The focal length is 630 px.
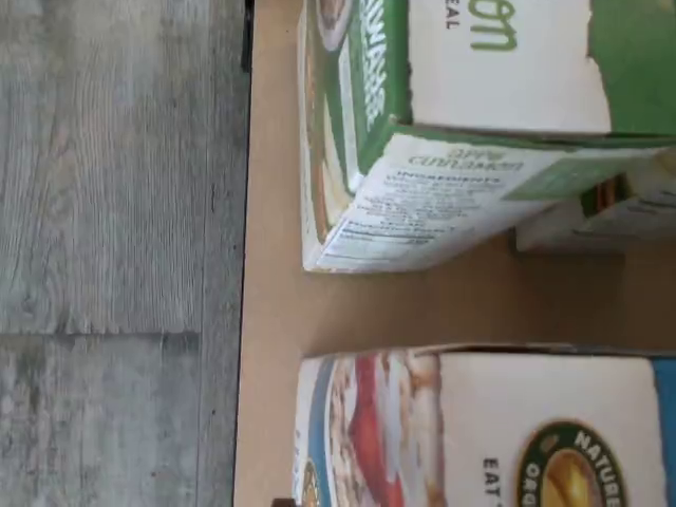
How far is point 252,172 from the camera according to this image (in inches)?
12.80

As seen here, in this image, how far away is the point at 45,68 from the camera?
1.320 ft

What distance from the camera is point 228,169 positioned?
405 mm

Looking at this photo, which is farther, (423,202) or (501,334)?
(501,334)

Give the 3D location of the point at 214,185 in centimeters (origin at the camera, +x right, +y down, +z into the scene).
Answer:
(-8.3, -5.0, 40.2)

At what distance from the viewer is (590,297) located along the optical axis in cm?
33.9

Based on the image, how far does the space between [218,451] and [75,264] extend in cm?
14.0

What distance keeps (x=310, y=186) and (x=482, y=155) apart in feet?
0.419

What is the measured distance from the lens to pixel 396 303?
322 mm

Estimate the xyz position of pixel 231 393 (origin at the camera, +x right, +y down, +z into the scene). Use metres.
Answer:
(-0.069, 0.077, 0.381)

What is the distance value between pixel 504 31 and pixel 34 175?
343 mm

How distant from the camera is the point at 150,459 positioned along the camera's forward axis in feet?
1.213

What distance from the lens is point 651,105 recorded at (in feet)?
0.431

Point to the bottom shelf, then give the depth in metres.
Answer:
(275, 306), 0.315 metres

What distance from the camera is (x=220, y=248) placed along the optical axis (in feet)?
1.296

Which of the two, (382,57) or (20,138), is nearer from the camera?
(382,57)

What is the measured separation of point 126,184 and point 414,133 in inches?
12.21

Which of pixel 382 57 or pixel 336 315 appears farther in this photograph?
pixel 336 315

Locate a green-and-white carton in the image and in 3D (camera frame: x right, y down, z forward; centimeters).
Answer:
(465, 117), at (2.3, -2.9, 12.4)
